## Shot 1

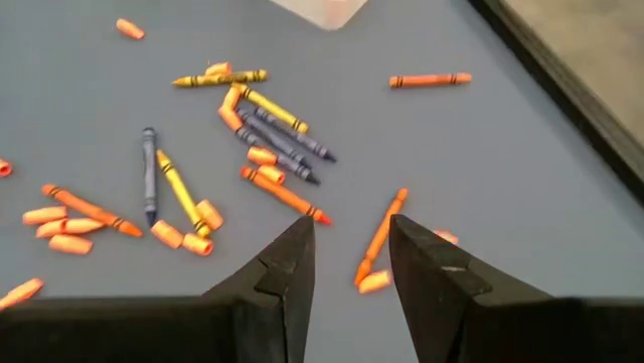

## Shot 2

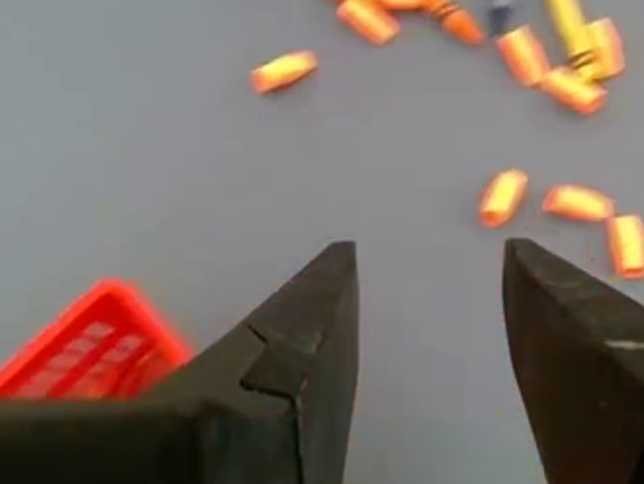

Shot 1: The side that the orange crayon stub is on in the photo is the left.
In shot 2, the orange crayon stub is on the right.
